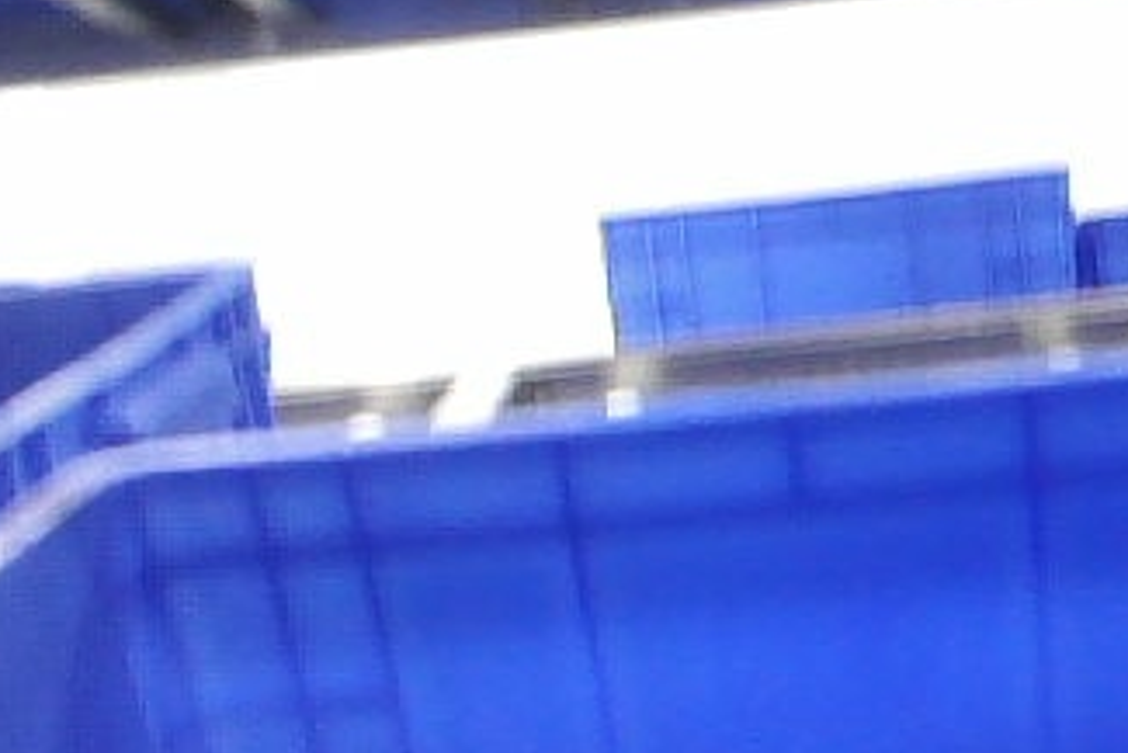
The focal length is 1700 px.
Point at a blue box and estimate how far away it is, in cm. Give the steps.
Location: (990, 237)
Endpoints: (612, 285), (1071, 233)
Apparent span = sqrt((1071 - 612)^2 + (285 - 233)^2) = 462 px
Actual span: about 43.0 cm
Distance from the camera = focal length * actual span / apparent span = 1700 * 43.0 / 462 = 158.2 cm
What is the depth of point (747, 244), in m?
1.60
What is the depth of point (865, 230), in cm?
159.3
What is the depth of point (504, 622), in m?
0.53
